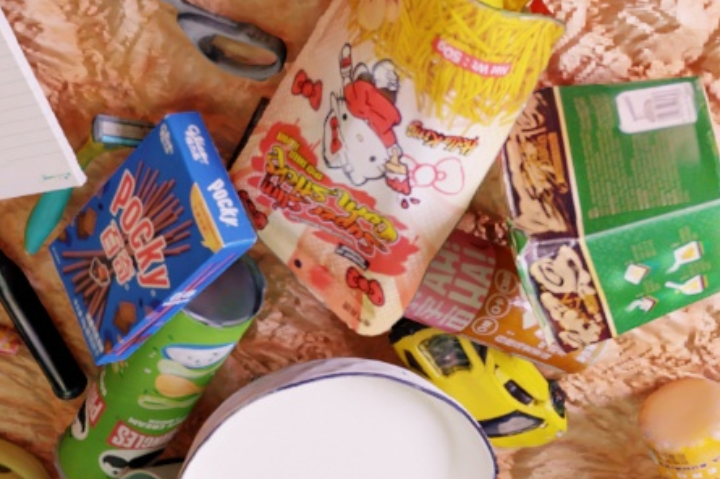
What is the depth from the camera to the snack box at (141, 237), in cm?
87.0
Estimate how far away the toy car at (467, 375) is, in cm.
93.8
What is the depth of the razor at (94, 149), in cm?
89.8
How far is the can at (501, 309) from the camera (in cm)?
85.2
